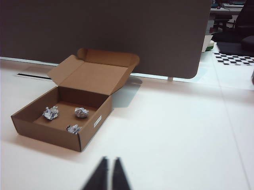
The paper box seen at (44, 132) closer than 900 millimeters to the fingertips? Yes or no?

Yes

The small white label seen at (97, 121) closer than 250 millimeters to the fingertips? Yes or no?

No

